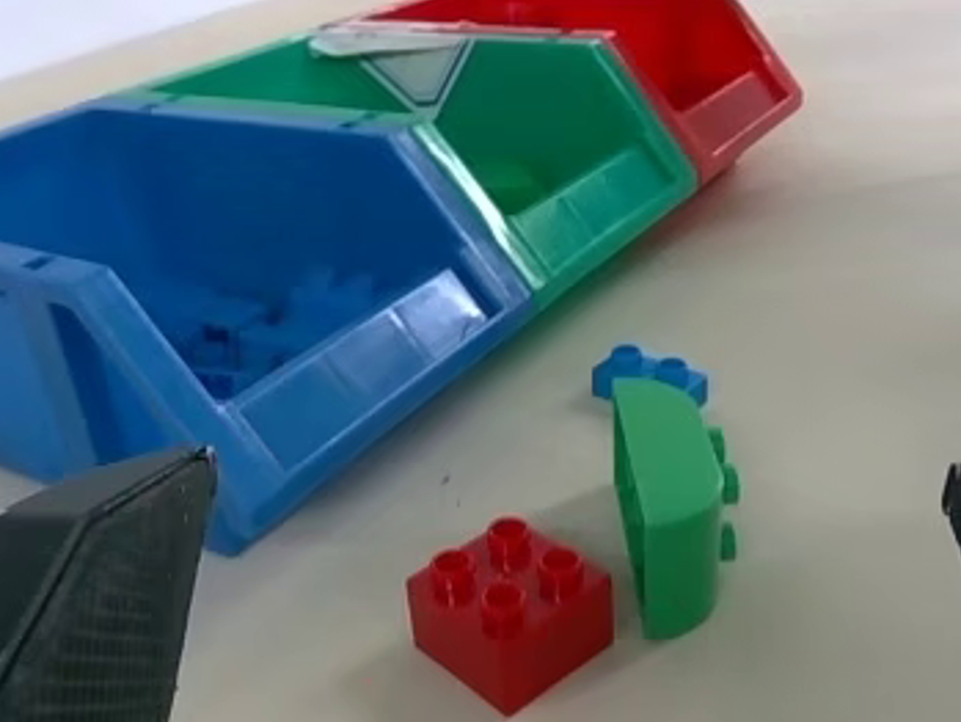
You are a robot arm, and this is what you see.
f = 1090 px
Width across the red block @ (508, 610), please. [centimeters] roughly 3.8cm
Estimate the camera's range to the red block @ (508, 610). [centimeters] roughly 21.0cm
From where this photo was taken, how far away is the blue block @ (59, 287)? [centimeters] roughly 23.9cm
